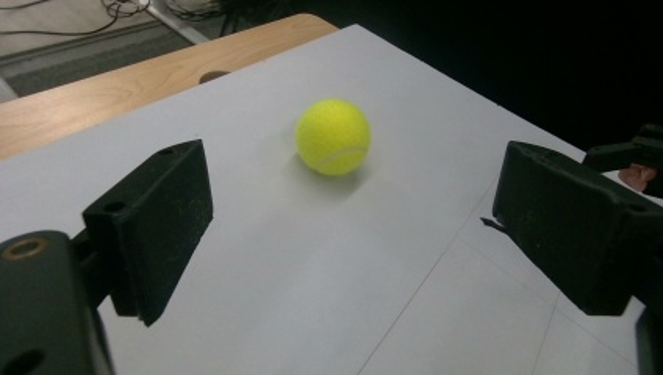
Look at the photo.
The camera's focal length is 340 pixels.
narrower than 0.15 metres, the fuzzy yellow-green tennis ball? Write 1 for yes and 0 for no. 1
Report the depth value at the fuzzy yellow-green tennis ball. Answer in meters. 0.272
